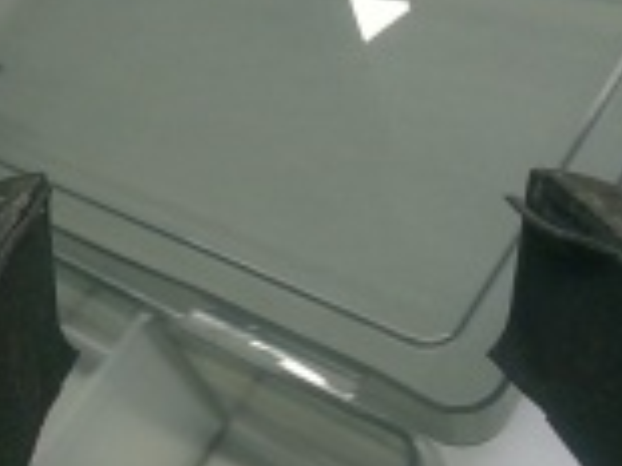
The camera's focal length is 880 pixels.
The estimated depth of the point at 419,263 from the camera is 178 millimeters.
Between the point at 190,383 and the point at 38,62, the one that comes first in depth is the point at 190,383.
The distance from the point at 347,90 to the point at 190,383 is 90 millimeters.
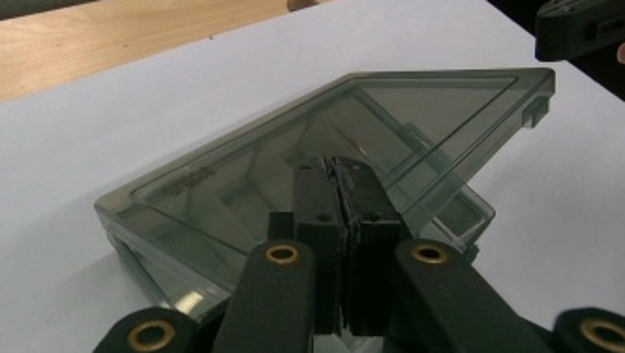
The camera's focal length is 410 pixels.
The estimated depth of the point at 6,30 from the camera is 305 millimeters.
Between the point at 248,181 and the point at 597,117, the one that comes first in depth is the point at 248,181.
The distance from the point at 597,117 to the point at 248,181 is 432 millimeters.
